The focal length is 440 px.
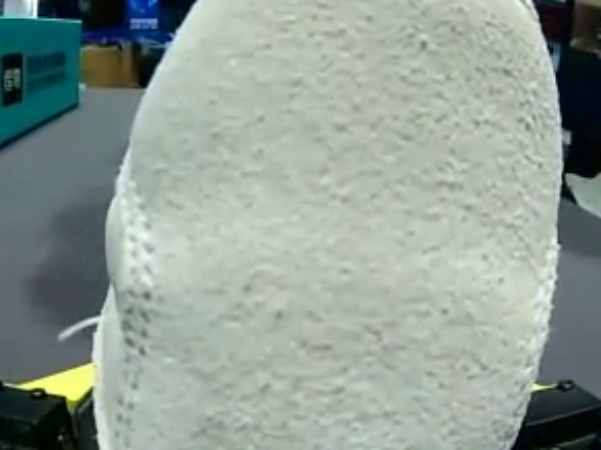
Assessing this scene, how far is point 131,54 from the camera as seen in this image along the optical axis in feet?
10.49

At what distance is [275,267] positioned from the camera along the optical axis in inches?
1.99

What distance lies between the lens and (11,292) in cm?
17.3

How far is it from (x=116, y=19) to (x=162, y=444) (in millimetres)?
5683

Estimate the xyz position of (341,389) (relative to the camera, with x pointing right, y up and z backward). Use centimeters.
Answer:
(0.5, -2.0, -5.0)

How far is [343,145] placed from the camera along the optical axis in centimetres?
5.0

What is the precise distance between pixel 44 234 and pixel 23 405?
197 millimetres

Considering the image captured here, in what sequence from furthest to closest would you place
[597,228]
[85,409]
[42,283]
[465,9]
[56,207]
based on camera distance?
[597,228] > [56,207] > [42,283] > [85,409] > [465,9]

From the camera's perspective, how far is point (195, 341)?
51 mm

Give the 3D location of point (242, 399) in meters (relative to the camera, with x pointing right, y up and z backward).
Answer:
(-0.007, -0.021, -0.050)

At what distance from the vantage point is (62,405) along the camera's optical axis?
0.227ft

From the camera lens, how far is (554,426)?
65mm

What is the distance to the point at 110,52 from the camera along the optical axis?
109.73 inches

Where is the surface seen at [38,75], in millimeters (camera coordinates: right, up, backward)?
(-329, 185, -454)

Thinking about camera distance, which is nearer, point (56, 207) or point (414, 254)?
point (414, 254)

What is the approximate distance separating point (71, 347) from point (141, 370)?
0.12 metres

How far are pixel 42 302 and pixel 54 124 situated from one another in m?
0.42

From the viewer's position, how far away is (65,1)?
4328 millimetres

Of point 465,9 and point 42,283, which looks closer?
point 465,9

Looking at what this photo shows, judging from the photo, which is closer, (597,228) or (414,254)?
(414,254)

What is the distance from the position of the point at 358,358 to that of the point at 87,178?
1.089ft

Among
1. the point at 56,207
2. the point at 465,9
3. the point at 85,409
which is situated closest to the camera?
the point at 465,9

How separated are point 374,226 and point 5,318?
17.6cm
